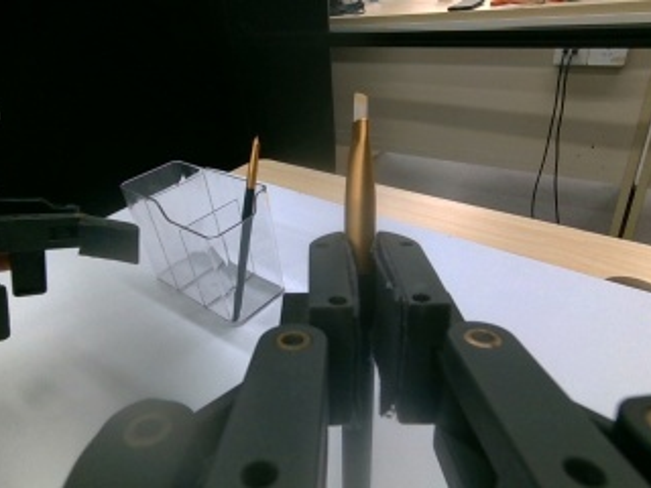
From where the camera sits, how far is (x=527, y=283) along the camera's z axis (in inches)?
14.17

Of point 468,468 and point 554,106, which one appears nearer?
point 468,468

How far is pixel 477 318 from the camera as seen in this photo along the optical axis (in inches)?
13.14

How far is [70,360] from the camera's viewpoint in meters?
0.344

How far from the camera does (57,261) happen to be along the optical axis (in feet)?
1.567

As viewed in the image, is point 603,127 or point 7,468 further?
point 603,127

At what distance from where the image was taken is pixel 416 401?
0.264 feet

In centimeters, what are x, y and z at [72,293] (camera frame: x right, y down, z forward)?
(-24.5, 4.8, 42.2)

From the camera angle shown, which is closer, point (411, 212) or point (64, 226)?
point (64, 226)

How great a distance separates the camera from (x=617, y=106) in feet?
4.021

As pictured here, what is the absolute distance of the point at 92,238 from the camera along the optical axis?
26.0 centimetres

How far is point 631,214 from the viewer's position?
135.1 centimetres

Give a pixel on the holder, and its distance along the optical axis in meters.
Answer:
[200,238], 0.316 meters

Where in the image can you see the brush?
(359, 184)

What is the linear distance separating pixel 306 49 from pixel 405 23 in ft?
1.090

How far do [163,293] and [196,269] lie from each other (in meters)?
0.078

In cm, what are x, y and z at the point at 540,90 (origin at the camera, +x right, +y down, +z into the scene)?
(63.6, -45.6, 131.2)

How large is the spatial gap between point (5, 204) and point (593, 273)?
446 millimetres

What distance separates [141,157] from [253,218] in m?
0.691
